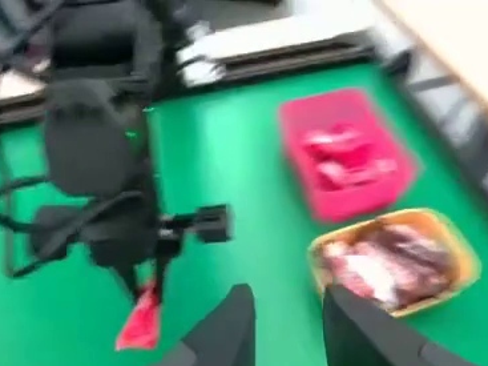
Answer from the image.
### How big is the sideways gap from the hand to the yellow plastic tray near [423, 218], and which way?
right 7.5 inches

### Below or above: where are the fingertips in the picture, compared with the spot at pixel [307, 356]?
above

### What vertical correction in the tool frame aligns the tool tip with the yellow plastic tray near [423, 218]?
down 3.7 inches

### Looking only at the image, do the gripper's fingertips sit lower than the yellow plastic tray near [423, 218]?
yes

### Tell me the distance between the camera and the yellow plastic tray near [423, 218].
about 19.4 inches

